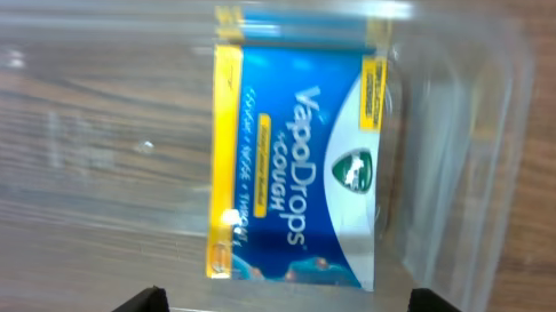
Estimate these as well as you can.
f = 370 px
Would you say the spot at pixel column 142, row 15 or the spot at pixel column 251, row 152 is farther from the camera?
spot at pixel column 142, row 15
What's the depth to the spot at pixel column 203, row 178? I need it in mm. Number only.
225
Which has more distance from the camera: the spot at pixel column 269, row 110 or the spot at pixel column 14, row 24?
spot at pixel column 14, row 24
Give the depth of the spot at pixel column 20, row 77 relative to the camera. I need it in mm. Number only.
223
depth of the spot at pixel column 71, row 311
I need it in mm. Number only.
255
